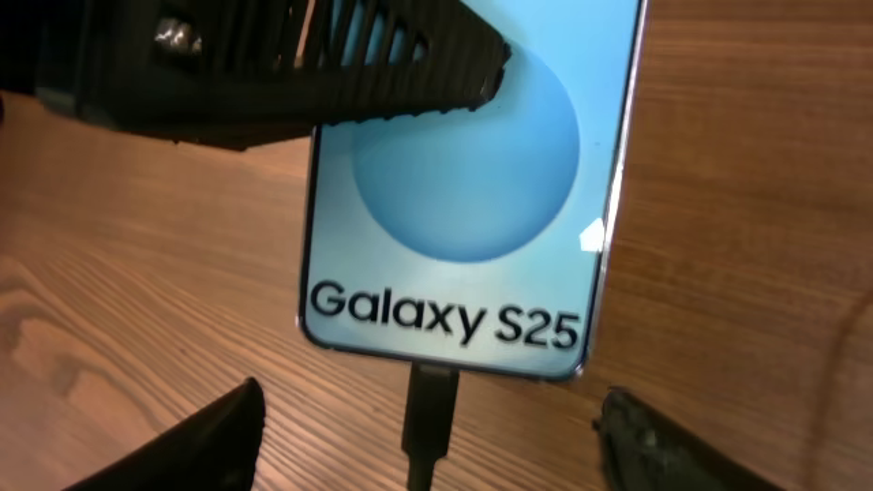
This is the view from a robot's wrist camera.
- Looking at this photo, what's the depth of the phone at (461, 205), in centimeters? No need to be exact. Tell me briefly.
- 10 centimeters, roughly.
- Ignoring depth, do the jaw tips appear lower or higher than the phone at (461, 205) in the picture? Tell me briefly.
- In the picture, the jaw tips appear lower than the phone at (461, 205).
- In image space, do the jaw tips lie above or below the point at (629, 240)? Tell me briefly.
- In the shot, the jaw tips are below the point at (629, 240).
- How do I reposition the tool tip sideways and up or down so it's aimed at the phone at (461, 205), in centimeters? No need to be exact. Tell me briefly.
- Adjust 1 centimeter to the right and 4 centimeters up.
